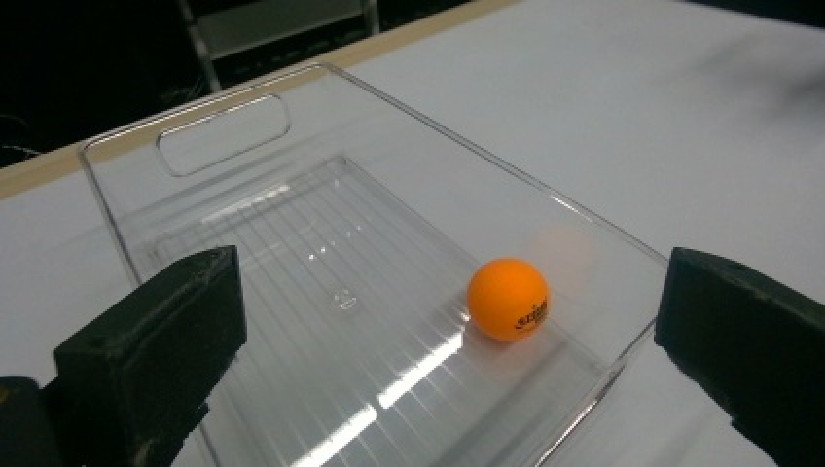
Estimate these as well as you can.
<question>How wide is the orange ball, for grasping purposes?</question>
<answer>3.8 cm</answer>
